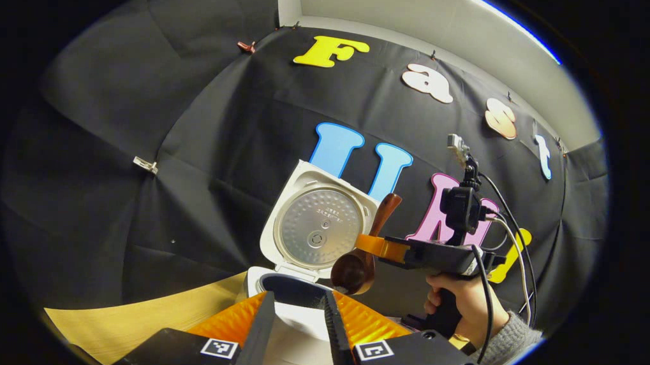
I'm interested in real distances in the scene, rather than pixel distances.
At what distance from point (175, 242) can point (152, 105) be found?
0.526 m

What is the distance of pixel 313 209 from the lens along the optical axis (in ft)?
1.334

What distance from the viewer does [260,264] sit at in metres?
0.638

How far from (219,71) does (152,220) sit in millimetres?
691

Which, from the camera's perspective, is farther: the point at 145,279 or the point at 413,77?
the point at 413,77

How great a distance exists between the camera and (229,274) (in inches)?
24.71

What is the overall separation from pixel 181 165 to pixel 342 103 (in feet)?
2.023

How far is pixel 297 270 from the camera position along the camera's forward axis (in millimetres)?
395

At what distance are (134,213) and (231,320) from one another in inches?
23.89

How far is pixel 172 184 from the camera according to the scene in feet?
1.769

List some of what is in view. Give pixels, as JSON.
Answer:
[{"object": "wooden table", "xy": [150, 316]}, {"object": "rice cooker", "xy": [293, 342]}, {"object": "wooden spoon", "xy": [363, 256]}]

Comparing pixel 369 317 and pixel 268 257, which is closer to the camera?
pixel 369 317

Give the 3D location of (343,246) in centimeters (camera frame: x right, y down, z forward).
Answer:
(4.4, 16.2, 43.4)

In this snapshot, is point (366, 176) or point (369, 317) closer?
point (369, 317)

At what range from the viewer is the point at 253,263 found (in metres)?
0.641

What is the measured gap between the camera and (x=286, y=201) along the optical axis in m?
0.382

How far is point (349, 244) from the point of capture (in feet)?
1.439

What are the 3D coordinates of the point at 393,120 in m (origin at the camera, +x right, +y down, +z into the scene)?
(0.247, -0.251, 0.669)
